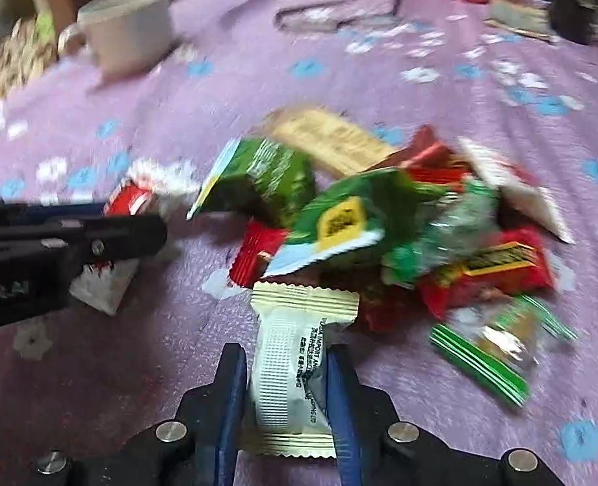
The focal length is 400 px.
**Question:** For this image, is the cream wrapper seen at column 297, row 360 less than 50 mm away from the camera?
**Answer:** no

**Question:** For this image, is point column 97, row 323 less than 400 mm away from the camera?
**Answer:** yes

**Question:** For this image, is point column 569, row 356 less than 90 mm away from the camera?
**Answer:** no

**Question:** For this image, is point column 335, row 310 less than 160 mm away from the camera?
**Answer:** yes

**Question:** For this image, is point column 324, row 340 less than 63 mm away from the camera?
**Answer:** no

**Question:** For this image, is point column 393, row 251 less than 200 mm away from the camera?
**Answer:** yes

